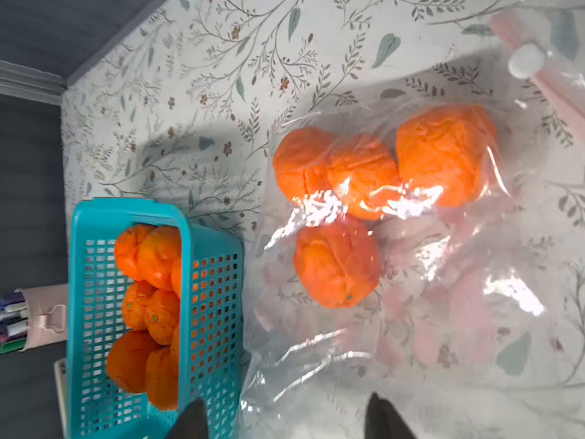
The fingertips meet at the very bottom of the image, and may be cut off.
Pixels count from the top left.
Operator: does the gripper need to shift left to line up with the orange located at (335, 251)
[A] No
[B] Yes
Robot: A
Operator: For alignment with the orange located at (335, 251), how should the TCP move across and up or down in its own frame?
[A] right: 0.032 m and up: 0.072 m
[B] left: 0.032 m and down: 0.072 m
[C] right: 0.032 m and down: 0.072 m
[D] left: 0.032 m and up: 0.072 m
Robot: C
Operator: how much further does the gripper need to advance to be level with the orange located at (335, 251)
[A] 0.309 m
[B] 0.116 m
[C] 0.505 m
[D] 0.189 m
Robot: D
